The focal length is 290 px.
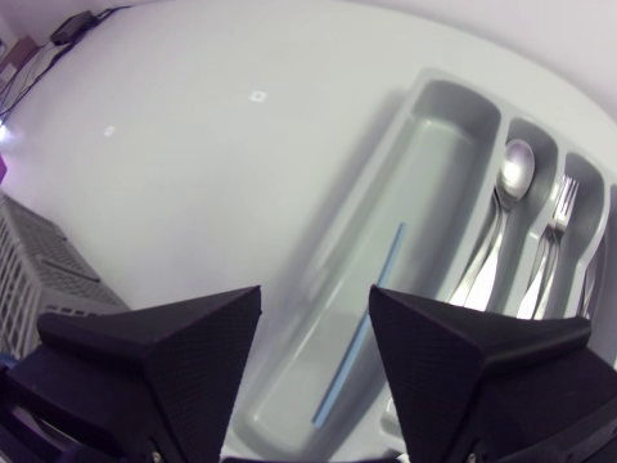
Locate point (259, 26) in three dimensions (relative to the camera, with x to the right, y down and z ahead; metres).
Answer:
(-0.081, -0.319, 0.371)

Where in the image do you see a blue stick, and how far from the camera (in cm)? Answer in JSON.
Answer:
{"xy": [361, 337], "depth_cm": 21.2}

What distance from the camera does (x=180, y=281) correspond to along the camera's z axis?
248 mm

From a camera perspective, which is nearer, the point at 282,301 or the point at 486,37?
the point at 282,301

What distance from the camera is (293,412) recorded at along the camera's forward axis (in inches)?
7.79

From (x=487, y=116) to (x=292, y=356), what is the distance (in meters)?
0.267

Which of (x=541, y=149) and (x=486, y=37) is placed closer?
(x=541, y=149)

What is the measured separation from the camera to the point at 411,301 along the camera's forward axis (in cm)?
8.7

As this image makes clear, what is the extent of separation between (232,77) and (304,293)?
29.5cm

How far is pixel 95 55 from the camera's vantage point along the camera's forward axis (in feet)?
1.511

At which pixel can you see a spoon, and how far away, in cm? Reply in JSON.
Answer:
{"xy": [513, 163], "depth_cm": 21.4}

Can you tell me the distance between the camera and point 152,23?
45.4 centimetres

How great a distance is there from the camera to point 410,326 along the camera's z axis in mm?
80

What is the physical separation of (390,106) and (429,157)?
0.247 ft

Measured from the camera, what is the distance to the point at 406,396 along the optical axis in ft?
0.264

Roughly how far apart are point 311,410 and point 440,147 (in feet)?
0.860

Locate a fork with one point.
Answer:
(562, 199)

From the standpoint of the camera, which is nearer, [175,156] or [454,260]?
[454,260]

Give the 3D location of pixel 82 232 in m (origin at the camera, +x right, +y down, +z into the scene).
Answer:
(-0.281, 0.005, 0.285)

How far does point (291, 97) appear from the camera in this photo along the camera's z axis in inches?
11.97
